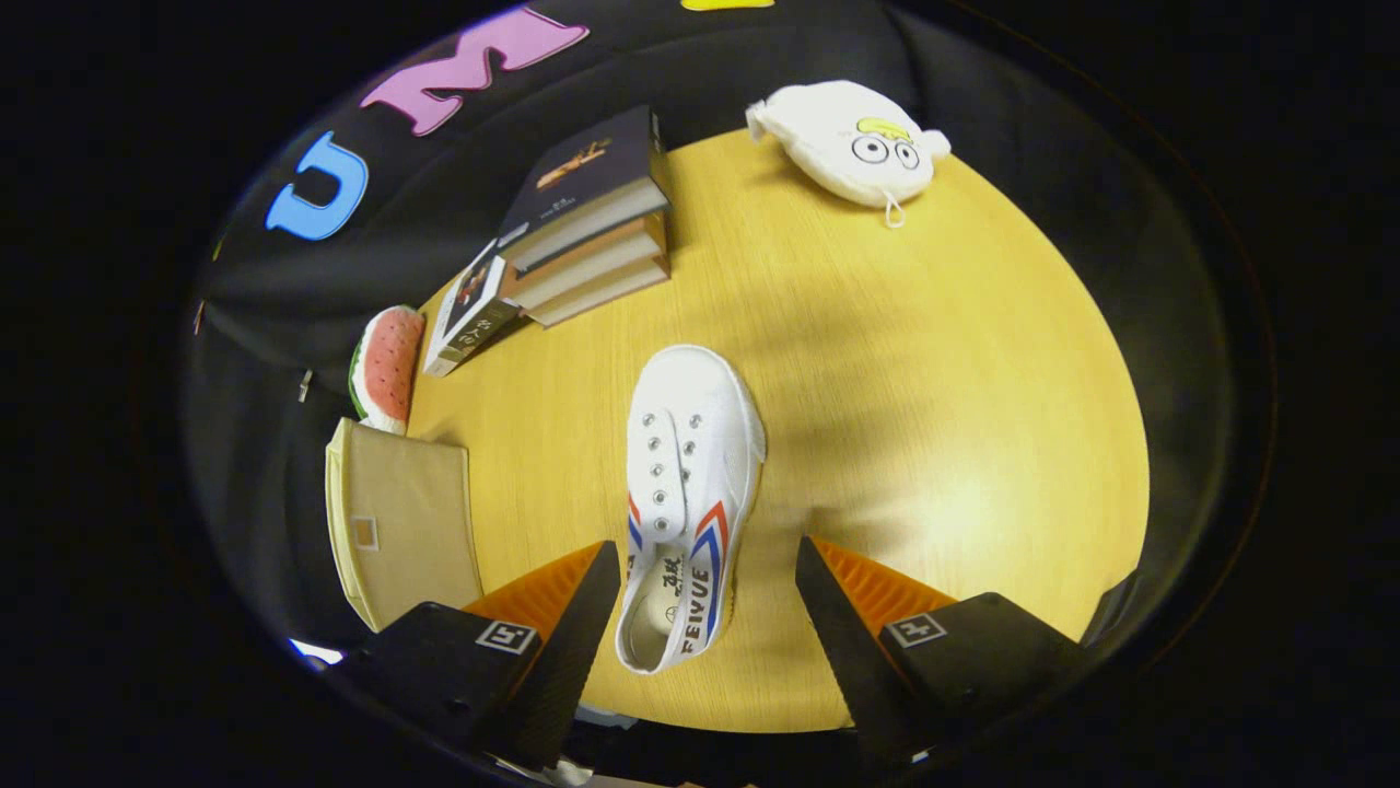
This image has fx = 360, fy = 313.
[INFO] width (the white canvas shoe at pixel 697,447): 7.4 cm
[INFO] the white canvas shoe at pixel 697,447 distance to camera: 21.7 cm
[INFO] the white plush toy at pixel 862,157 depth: 20.1 cm
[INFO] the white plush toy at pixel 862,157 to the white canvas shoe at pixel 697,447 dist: 29.3 cm
